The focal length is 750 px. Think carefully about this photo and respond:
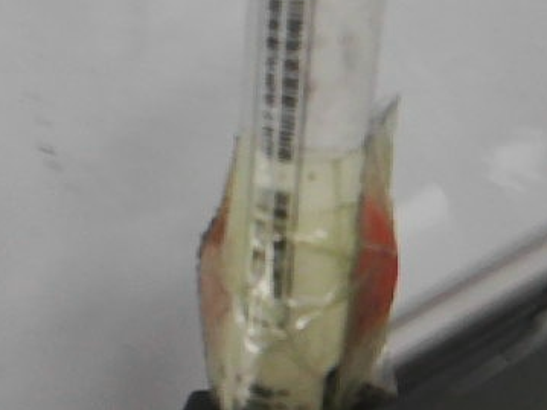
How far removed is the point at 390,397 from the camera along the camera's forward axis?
11.6 cm

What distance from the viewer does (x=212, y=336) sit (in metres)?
0.097

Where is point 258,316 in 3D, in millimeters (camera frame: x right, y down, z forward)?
(-2, 13, 86)

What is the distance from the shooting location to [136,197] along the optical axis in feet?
0.624

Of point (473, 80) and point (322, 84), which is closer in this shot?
point (322, 84)

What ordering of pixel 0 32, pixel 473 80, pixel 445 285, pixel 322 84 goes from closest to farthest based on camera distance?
pixel 322 84 → pixel 0 32 → pixel 473 80 → pixel 445 285

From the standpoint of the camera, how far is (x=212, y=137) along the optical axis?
189 millimetres

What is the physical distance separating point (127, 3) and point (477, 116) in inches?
4.00

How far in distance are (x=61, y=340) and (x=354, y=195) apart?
0.144m

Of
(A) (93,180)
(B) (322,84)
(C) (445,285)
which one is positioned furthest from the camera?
(C) (445,285)

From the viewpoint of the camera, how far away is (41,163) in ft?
0.583

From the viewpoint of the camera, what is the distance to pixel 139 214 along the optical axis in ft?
0.633

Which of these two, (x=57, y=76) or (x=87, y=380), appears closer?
(x=57, y=76)

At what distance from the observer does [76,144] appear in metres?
0.178

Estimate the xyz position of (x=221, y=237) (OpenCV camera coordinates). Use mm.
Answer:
(-7, 4, 94)

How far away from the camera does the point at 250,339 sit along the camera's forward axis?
88 mm

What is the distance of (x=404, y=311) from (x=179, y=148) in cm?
9.7

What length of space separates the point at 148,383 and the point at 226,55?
3.97 inches

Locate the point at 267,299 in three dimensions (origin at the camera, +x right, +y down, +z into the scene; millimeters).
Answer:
(-1, 11, 85)

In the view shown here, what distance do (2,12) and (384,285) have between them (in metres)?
0.107

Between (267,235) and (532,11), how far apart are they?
0.482 feet

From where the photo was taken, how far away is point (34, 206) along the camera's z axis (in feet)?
0.598

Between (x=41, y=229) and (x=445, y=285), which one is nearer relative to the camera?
(x=41, y=229)
